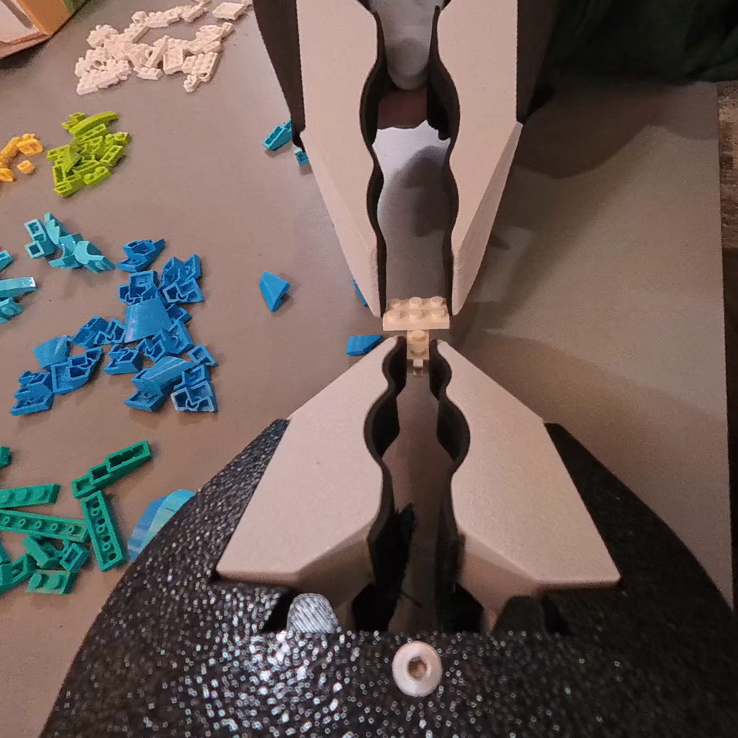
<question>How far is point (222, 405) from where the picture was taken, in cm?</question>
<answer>18.9 centimeters.</answer>
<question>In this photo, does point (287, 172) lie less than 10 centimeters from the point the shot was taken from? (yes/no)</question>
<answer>No.</answer>
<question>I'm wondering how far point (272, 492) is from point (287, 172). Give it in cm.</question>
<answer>22.8 centimeters.</answer>
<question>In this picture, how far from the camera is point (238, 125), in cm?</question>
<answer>29.2 centimeters.</answer>
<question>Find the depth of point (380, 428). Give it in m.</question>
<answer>0.102 meters.</answer>
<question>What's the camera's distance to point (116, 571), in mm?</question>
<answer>165 millimeters.</answer>
